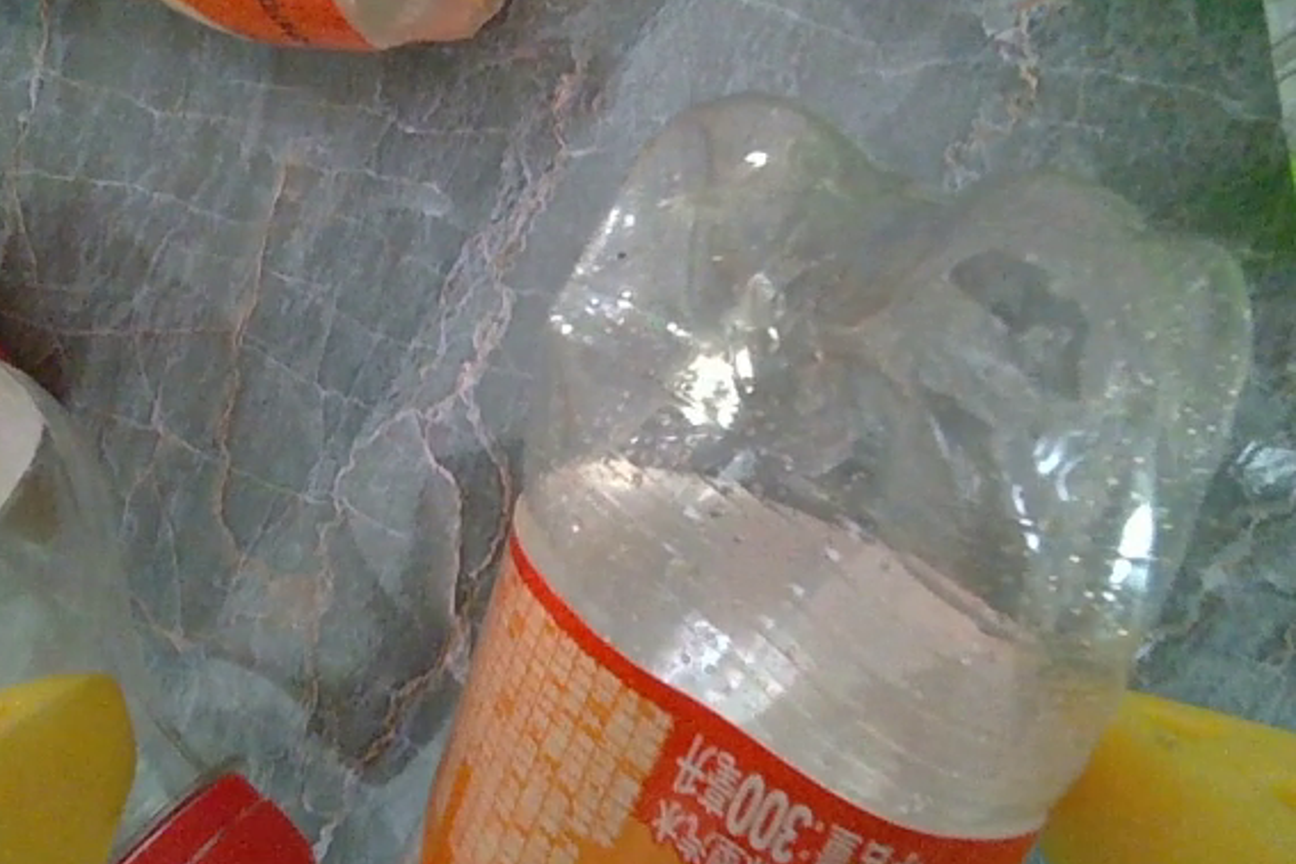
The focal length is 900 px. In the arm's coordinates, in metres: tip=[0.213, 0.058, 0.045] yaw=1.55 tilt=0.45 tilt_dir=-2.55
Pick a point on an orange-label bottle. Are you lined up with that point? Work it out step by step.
Orange-label bottle: at (602, 808)
Where the gripper would land: (577, 719)
Gap right in the picture ≈ 0.007 m
Gap up in the picture ≈ 0.000 m
Picture right, in the arm's axes = (cos(yaw), sin(yaw)) = (cos(1.55), sin(1.55)) = (0.021, 1.000)
Picture up, in the arm's axes = (-sin(yaw), cos(yaw)) = (-1.000, 0.021)
Move = gap right * picture right + gap up * picture up = 0.007 * (0.021, 1.000) + 0.000 * (-1.000, 0.021) = (0.000, 0.007) m
Goal = tip + move = (0.213, 0.058) + (0.000, 0.007) = (0.213, 0.065) m
Length of the move = sqrt(0.000^2 + 0.007^2) = 0.007 m
Lined up (within 0.02 m)? 0.007 < 0.02, so yes
